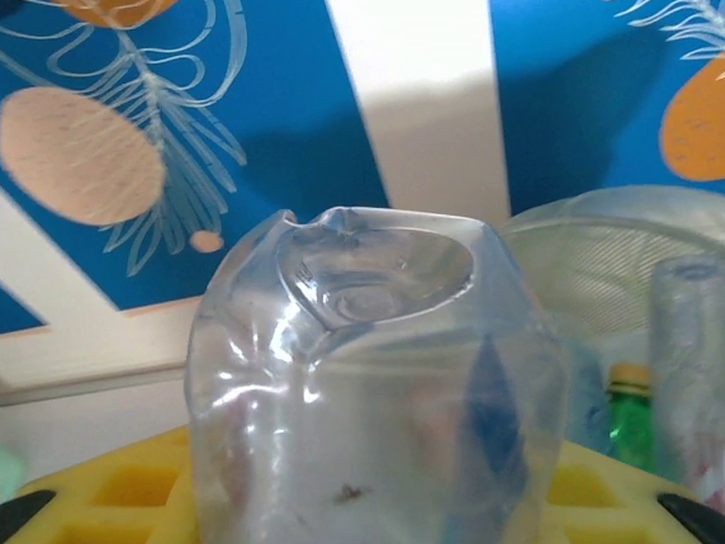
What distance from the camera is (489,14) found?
40.1 cm

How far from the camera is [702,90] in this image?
44.5cm

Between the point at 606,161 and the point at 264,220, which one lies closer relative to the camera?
the point at 606,161

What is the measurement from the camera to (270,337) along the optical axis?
7.2 cm

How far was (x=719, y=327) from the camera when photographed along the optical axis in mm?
303

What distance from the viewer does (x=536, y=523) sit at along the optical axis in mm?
59

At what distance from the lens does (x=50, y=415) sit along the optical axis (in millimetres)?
778

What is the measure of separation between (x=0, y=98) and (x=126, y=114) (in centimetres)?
11.9

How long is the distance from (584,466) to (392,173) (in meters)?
0.464

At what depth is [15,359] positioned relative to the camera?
789mm

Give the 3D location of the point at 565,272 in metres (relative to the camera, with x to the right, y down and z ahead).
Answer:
(0.159, 0.000, 0.395)

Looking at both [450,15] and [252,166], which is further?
[252,166]

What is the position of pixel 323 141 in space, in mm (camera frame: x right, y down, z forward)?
(-38, -129, 490)

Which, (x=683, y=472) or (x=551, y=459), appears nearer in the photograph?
(x=551, y=459)

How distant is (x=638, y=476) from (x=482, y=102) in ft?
1.429

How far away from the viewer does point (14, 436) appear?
764 mm

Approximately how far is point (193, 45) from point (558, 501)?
0.452 m

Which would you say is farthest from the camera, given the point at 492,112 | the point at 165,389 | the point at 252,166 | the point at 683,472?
the point at 165,389

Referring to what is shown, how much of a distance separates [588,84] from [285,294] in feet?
1.495

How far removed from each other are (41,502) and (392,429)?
0.147 ft

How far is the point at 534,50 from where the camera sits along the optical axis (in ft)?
1.385

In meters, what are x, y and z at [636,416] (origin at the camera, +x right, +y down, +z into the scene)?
(0.175, 0.092, 0.323)

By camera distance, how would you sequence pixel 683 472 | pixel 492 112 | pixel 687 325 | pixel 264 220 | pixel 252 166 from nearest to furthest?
pixel 683 472 → pixel 687 325 → pixel 492 112 → pixel 252 166 → pixel 264 220
